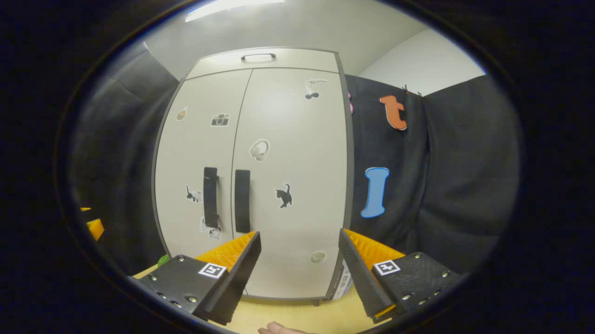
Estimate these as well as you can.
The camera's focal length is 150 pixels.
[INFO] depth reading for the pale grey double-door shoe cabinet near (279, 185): 12.3 inches
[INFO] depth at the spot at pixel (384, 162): 28.0 inches
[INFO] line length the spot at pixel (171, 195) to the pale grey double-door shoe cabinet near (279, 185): 11.7 inches
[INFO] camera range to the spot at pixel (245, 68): 12.9 inches
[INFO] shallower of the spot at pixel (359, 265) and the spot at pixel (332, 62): The spot at pixel (359, 265)
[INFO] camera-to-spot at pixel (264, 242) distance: 11.9 inches
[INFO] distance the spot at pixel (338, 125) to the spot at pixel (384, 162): 21.2 inches
